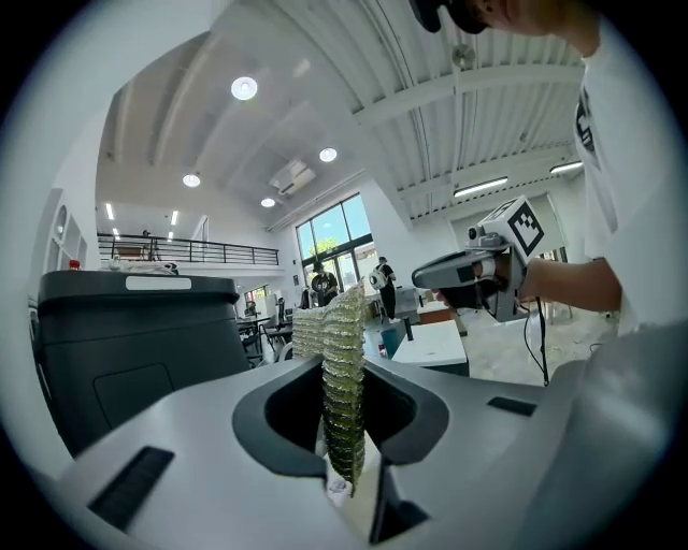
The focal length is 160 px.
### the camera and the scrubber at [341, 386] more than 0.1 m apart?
Nope.

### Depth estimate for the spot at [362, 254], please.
5.35 m.

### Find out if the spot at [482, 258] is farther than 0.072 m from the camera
Yep.

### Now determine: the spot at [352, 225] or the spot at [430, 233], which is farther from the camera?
The spot at [352, 225].

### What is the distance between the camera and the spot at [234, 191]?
4.90 m.

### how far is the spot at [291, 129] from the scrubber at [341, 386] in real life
5.15 m.

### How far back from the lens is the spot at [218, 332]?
0.34 m.

